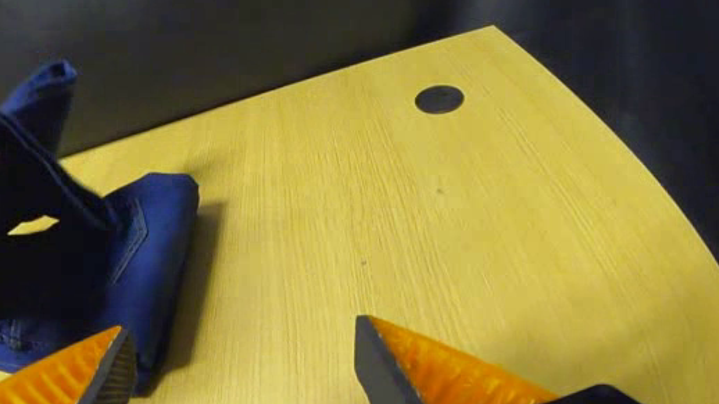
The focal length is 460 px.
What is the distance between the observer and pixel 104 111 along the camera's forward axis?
21.63 inches

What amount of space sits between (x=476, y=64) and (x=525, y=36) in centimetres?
14.4

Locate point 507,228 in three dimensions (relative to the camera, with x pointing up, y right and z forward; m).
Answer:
(-0.027, 0.123, 0.356)

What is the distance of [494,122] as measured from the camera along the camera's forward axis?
45.0cm

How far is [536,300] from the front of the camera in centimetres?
30.3

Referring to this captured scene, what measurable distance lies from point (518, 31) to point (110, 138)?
2.114 ft

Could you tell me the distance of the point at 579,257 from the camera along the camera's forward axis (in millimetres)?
314

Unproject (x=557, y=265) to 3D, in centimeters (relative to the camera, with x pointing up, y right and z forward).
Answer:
(-5.8, 15.4, 31.6)

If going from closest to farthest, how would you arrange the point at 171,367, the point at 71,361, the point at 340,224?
the point at 71,361
the point at 171,367
the point at 340,224

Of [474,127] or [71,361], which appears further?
[474,127]

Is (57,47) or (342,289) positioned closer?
(342,289)

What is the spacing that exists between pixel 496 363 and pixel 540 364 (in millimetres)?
32

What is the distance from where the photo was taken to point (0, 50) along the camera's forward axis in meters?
0.43

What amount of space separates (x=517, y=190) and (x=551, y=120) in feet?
0.38

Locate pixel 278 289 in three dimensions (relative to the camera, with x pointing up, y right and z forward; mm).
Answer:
(-85, -66, 369)

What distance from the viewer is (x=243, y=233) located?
16.79 inches

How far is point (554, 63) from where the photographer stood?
636mm

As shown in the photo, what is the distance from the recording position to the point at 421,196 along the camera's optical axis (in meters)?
0.41

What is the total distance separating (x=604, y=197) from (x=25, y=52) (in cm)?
70.7

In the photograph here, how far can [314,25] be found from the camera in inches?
20.85

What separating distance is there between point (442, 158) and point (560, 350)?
0.24 m

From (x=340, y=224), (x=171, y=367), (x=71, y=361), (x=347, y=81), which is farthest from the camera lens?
(x=347, y=81)

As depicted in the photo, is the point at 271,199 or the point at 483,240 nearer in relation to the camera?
the point at 483,240
